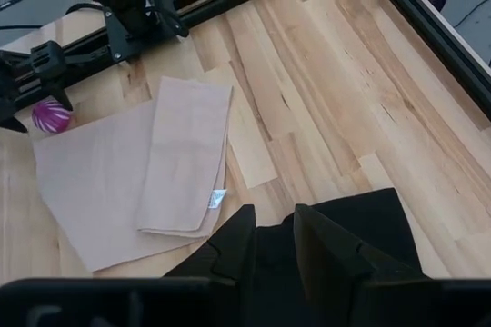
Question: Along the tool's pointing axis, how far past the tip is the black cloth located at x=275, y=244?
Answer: approx. 6.8 in

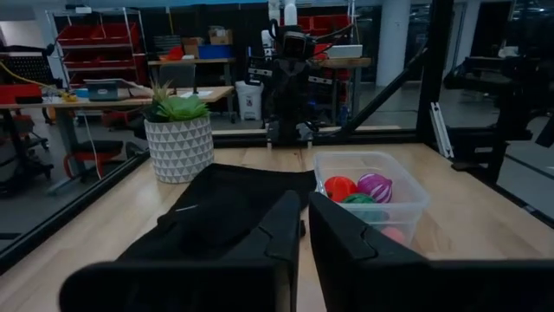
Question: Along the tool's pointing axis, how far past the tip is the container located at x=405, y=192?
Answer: approx. 9.0 in

